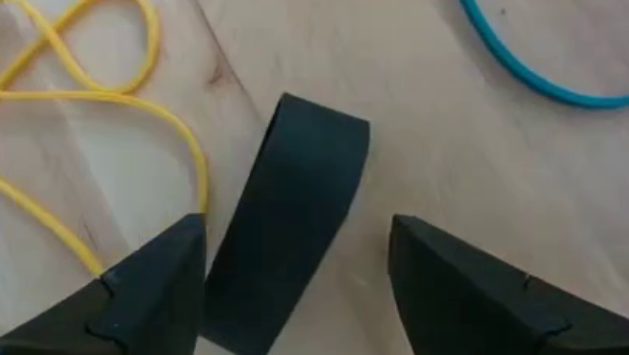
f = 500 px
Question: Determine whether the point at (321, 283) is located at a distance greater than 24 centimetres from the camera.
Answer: nope

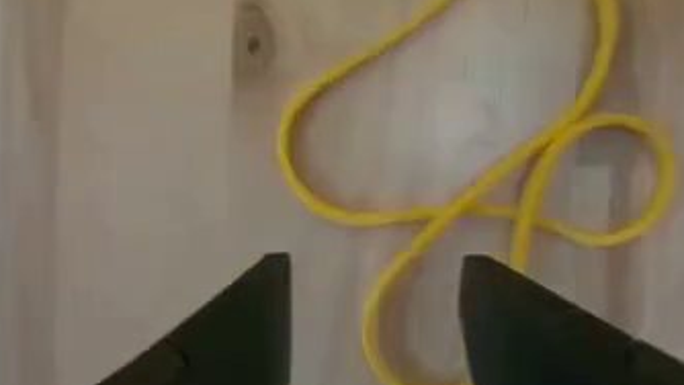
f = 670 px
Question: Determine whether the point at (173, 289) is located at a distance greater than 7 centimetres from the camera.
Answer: yep

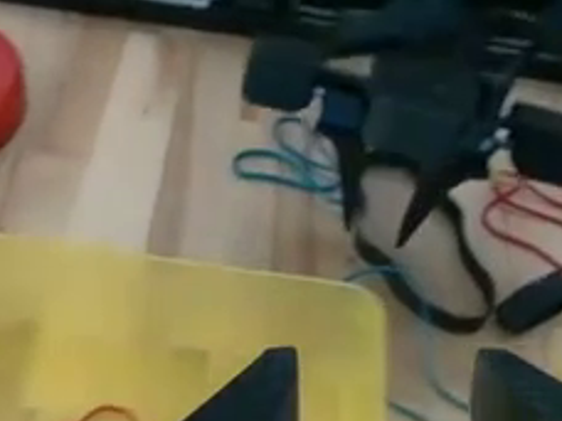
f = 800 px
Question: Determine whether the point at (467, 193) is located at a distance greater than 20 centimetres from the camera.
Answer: yep

